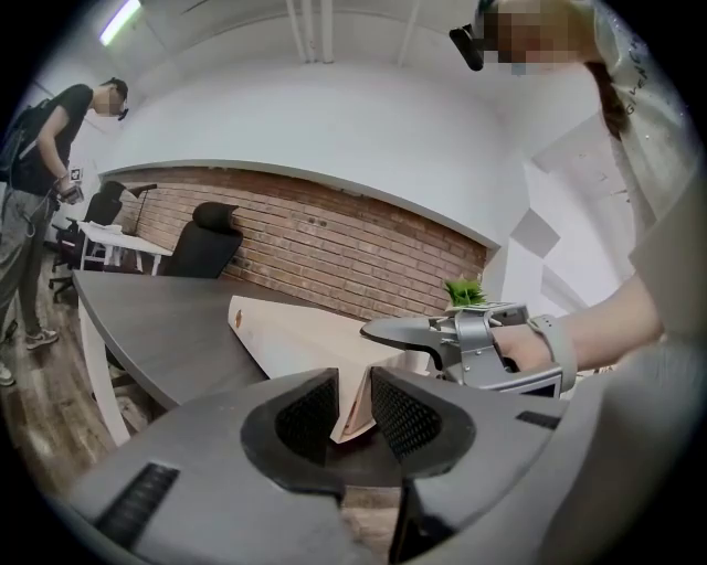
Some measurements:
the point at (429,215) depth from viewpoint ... 89.7 centimetres
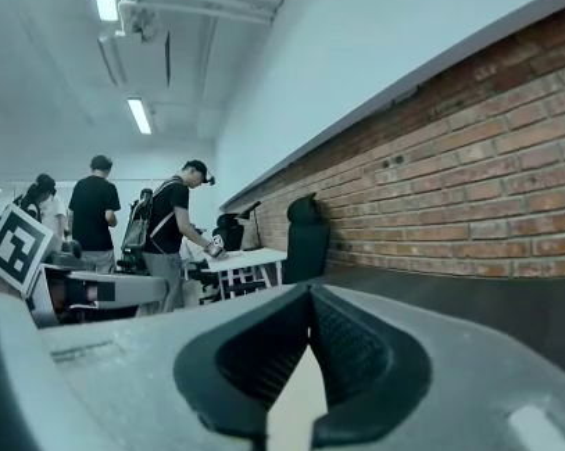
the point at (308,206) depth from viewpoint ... 116.0 centimetres
